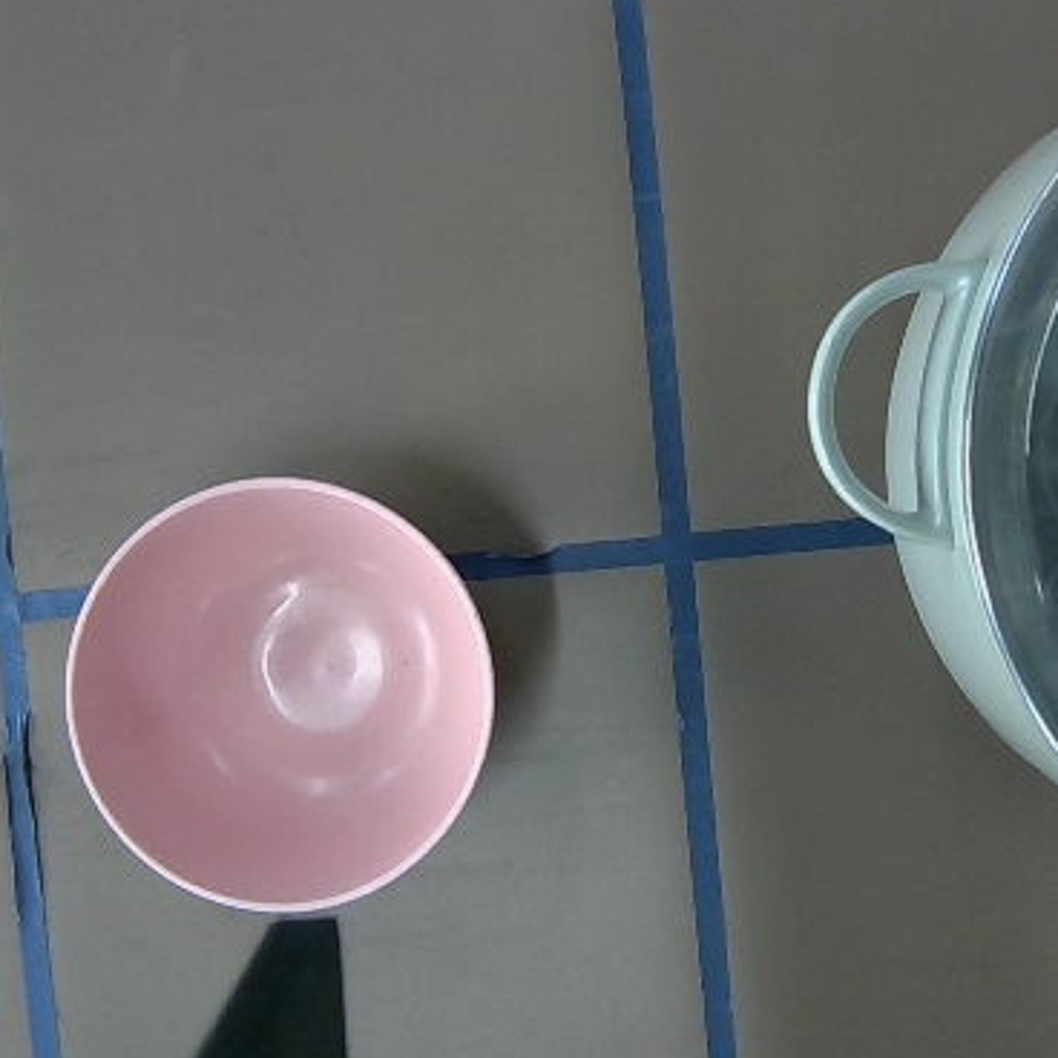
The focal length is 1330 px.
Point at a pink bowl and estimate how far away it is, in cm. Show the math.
Position in the image: (280, 679)
Edge pixels: (127, 542), (430, 845)
Size in pixels = sqrt((430 - 127)^2 + (845 - 542)^2) = 429 px
Physical size ≈ 13.4 cm
Depth = focal length * physical size / size in pixels = 1330 * 13.4 / 429 = 41.5 cm
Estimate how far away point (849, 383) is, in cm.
45.6
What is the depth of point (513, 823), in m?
0.46
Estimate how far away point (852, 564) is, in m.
0.46
